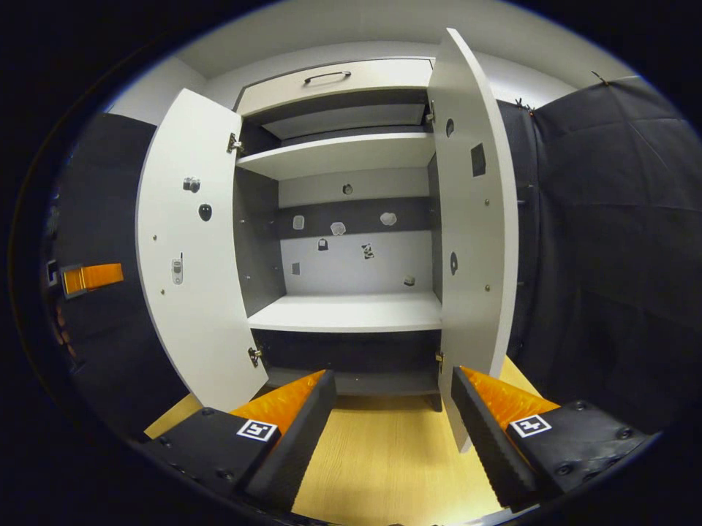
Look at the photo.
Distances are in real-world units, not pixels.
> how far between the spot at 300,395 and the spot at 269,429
46 mm.
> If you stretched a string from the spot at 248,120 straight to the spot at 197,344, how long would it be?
626 mm.
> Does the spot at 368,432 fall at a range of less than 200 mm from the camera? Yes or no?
No.
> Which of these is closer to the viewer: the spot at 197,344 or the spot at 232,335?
The spot at 197,344.
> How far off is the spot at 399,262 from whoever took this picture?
676 mm.
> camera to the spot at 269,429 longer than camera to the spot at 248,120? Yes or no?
No.
